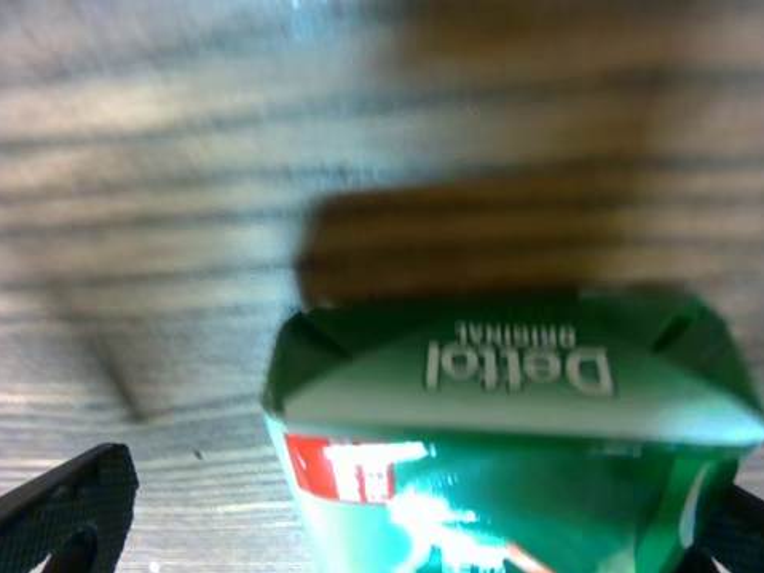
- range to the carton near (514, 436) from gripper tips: 0.043 metres.
